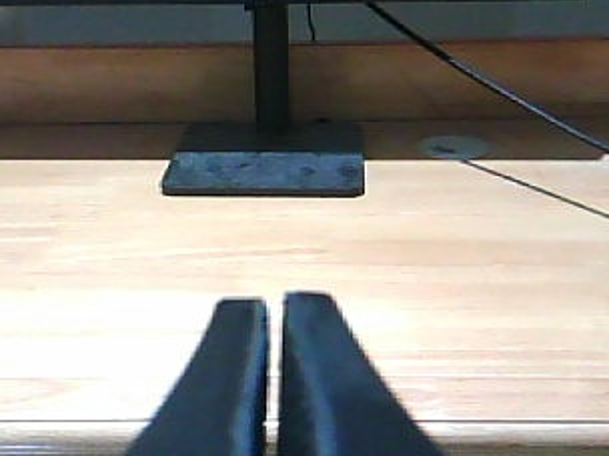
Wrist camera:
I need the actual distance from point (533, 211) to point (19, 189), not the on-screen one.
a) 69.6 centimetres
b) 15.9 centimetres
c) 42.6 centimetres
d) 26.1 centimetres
c
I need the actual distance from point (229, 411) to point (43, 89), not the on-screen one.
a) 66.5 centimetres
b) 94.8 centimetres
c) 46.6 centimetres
b
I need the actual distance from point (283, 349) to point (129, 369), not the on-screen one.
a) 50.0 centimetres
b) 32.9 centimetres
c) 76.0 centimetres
a
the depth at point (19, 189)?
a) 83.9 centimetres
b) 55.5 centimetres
a
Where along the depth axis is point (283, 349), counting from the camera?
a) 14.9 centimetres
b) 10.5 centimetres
b
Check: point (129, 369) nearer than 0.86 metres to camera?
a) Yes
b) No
a
